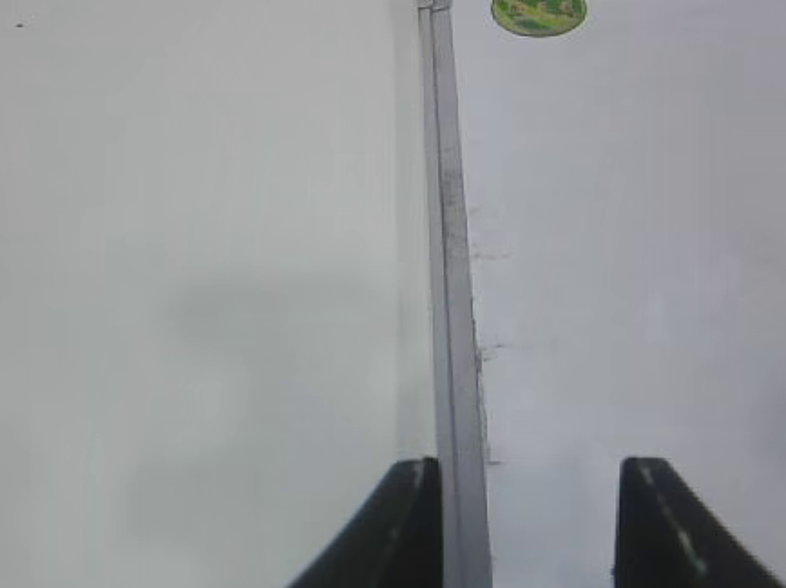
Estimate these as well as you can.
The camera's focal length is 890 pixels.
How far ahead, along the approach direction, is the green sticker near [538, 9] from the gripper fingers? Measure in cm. The fingertips would draw even with the green sticker near [538, 9] after a forward move of 44.5 centimeters.
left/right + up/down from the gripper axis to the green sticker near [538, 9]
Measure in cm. To center the green sticker near [538, 9] on the tool axis, the gripper moves 0.9 centimeters to the right and 4.1 centimeters up.
